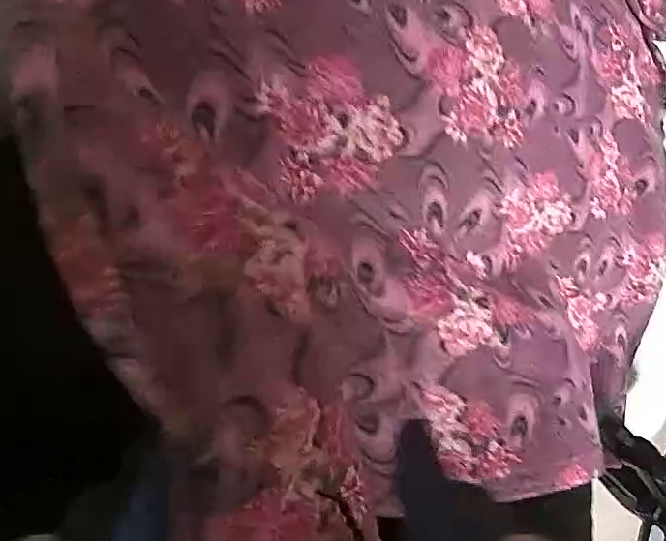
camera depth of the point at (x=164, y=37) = 15cm
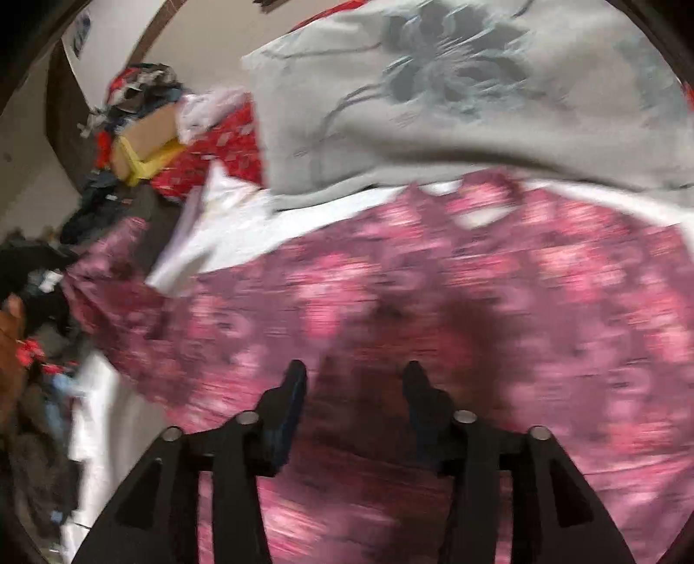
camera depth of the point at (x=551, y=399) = 9cm
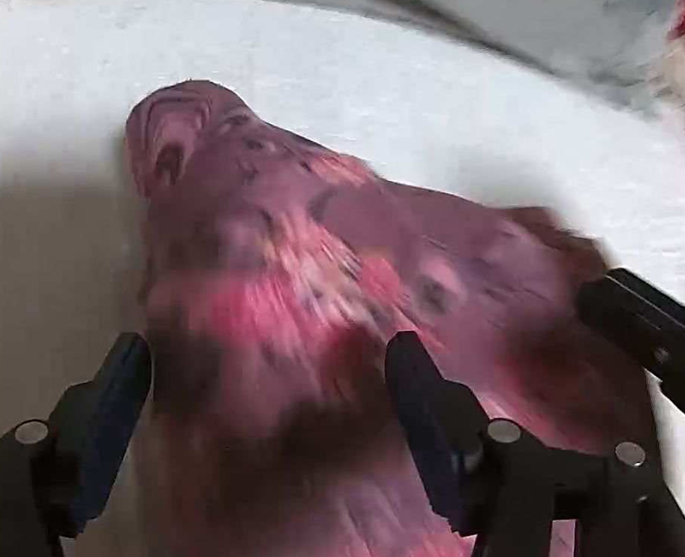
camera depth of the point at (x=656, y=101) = 34cm
